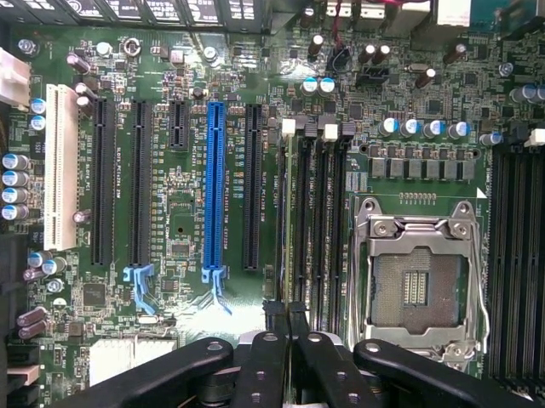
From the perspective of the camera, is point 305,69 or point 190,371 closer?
point 190,371

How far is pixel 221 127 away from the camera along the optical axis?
179 millimetres

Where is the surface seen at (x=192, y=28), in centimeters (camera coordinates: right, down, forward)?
(-4.4, -10.0, 18.5)

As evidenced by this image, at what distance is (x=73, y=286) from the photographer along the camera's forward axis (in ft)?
0.61

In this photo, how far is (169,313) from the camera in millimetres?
189

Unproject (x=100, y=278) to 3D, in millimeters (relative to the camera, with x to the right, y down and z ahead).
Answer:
(-97, 40, 187)

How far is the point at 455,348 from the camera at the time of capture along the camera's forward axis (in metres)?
0.19

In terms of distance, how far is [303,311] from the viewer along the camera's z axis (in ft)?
0.45

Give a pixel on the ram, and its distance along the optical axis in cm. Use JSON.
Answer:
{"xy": [287, 221], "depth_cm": 19.0}

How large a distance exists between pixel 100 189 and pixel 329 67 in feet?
0.47

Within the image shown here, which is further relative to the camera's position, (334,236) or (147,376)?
(334,236)

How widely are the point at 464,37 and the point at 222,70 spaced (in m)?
0.14

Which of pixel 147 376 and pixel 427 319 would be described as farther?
pixel 427 319

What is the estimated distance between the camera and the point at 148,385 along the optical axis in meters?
0.08

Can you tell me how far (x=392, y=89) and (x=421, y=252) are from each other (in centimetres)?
9.5

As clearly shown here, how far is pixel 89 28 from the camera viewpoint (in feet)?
0.60

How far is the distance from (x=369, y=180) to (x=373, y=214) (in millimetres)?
20

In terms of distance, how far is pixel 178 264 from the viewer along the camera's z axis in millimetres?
189
